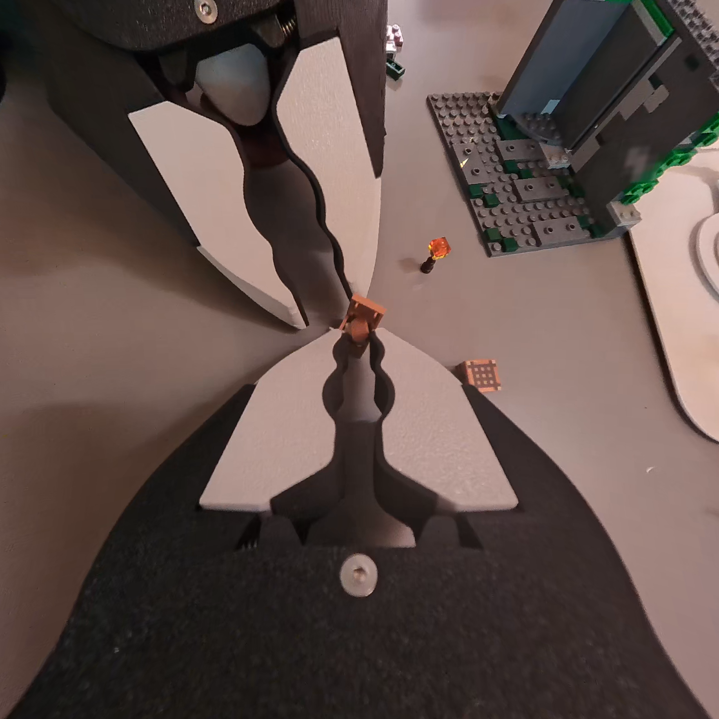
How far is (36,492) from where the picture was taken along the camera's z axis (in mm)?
126

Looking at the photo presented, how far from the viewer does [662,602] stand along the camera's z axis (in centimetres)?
15.0

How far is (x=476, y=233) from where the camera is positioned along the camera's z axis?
19.2cm

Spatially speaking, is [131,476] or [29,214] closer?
[131,476]

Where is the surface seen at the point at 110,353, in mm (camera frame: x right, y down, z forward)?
(-114, -3, 144)

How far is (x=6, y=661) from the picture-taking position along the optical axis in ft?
0.368

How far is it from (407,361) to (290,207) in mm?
127

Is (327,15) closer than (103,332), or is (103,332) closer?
(327,15)

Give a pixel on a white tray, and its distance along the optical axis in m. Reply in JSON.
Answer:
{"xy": [695, 302], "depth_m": 0.197}

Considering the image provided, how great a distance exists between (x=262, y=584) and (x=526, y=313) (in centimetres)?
18.4

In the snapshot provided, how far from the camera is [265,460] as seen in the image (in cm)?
7.3

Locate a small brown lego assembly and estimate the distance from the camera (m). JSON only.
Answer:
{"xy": [365, 313], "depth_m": 0.141}

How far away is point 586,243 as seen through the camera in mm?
203

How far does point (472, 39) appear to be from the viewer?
24.2 cm

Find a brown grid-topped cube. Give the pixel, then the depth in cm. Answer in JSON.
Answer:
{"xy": [481, 375], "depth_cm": 15.1}

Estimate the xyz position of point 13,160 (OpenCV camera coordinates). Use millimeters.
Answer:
(-180, -104, 161)

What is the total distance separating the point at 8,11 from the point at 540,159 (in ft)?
1.005

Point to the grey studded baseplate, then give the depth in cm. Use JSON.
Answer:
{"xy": [524, 205], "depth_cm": 19.9}

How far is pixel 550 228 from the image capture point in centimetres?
19.2

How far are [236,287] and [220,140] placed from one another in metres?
0.072

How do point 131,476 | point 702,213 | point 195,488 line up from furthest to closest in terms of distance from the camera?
point 702,213
point 131,476
point 195,488
